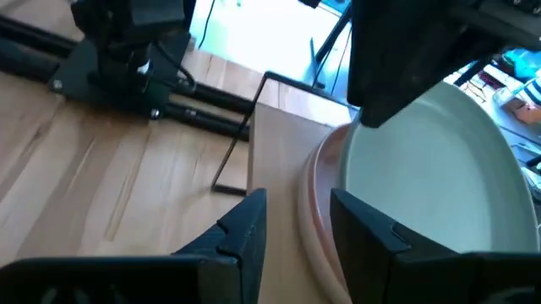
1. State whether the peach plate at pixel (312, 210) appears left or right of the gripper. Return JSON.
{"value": "right"}
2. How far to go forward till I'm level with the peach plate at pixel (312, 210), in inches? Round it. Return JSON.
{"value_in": 2}
